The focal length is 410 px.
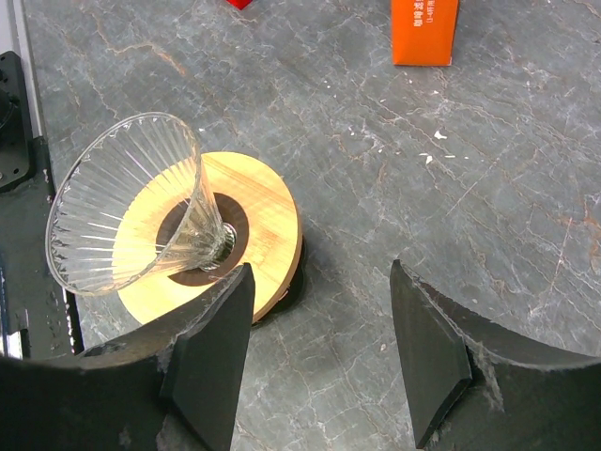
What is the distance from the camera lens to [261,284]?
229 mm

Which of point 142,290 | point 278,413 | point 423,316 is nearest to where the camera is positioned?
point 423,316

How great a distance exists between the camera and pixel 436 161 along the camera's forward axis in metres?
0.334

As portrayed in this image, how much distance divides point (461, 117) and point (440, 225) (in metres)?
0.102

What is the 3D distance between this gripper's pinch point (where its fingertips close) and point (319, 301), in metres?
0.171

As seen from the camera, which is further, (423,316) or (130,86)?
(130,86)

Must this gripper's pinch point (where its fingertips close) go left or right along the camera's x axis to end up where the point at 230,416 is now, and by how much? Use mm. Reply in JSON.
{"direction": "left", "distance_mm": 27}

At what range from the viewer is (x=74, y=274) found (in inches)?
8.10

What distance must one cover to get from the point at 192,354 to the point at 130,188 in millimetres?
196

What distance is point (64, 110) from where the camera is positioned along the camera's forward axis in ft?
1.536

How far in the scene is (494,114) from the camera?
1.107 ft

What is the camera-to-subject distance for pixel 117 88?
46.0cm

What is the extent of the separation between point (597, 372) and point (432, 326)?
51 mm

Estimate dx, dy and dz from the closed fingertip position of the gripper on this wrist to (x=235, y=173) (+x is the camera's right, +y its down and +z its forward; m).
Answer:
(-0.049, -0.050, 0.112)

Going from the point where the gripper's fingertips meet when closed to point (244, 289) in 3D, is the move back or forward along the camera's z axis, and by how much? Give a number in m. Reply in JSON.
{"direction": "back", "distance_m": 0.018}

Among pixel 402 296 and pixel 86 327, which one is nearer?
pixel 402 296

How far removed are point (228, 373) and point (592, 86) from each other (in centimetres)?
37.5

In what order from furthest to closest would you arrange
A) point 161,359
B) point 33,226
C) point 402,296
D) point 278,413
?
point 33,226, point 278,413, point 402,296, point 161,359

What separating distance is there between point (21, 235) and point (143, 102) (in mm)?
178

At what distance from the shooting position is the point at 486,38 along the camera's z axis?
36.8 cm

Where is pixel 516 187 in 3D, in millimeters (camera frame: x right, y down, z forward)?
(171, -30, 309)

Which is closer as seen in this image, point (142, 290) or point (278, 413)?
point (142, 290)

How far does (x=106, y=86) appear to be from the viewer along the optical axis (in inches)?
18.33

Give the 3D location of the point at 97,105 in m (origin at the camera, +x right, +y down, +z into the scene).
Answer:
(-0.222, -0.131, 0.458)

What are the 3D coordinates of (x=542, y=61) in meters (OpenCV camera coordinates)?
(0.215, -0.145, 0.345)

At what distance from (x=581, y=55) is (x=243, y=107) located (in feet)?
1.021

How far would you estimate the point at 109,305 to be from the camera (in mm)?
359
